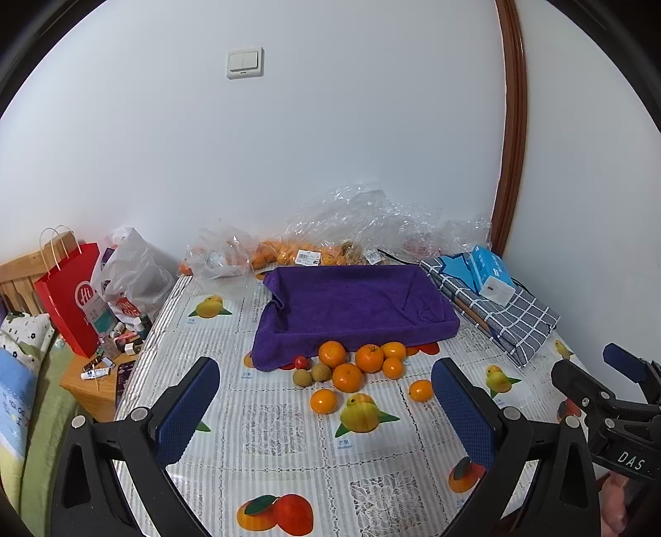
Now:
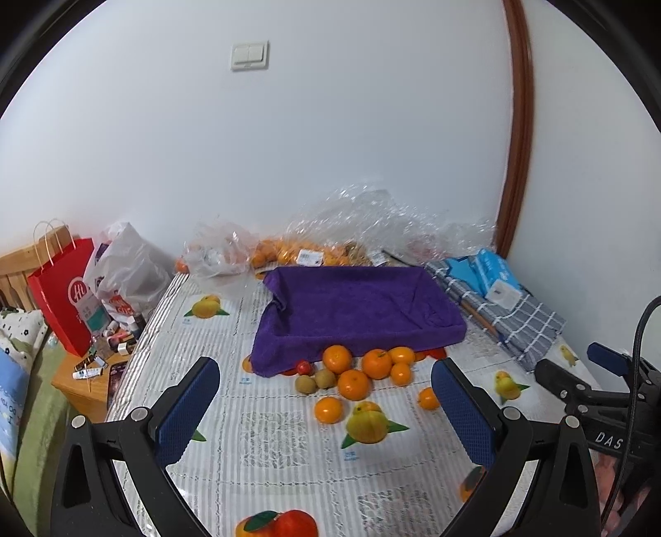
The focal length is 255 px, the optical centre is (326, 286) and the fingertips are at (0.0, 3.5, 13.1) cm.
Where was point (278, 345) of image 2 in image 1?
[277, 341]
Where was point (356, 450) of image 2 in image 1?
[349, 439]
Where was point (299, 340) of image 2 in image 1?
[297, 337]
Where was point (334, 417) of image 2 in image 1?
[329, 407]
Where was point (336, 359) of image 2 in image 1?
[331, 354]
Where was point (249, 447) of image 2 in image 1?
[250, 436]
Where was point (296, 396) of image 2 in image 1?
[294, 389]
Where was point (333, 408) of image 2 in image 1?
[328, 400]
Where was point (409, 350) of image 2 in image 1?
[400, 345]
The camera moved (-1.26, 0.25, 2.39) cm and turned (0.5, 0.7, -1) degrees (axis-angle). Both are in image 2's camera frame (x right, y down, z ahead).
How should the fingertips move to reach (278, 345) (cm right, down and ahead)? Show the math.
In image 1: (277, 341)
Lens distortion: small
Without the rotation = (277, 341) rotated by (-0.5, -0.7, 1) degrees = (273, 343)
Disparity in x = 273 - 278 = -5 px, too small to triangulate
Depth ≈ 34.1 cm
Right of the camera ≈ -6.6 cm
Down from the camera ≈ 8.0 cm
From the fingertips = (right, down, depth) - fingertips = (-6.6, 8.0, 34.1) - (0.0, 3.5, 13.1) = (-6.6, 4.5, 21.0) cm
Between the fingers? no
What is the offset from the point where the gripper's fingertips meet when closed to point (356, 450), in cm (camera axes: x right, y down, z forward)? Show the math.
In image 1: (349, 439)
Lens distortion: too large to triangulate
Depth ≈ 24.7 cm
Right of the camera ≈ 3.4 cm
Down from the camera ≈ 18.8 cm
From the fingertips = (right, down, depth) - fingertips = (3.4, 18.8, 24.7) - (0.0, 3.5, 13.1) = (3.4, 15.3, 11.6) cm
Between the fingers? no
